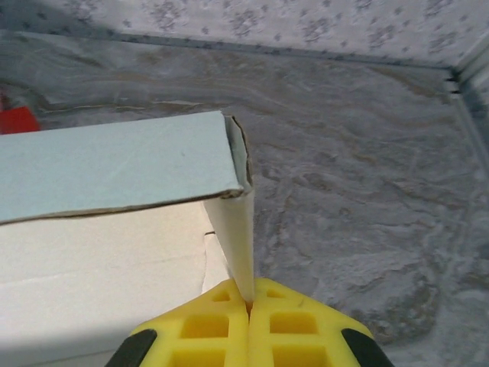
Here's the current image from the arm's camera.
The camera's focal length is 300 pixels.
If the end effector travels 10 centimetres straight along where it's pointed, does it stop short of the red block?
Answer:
yes
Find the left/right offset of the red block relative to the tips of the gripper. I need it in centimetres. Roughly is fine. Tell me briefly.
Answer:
Estimate: 26 centimetres left.
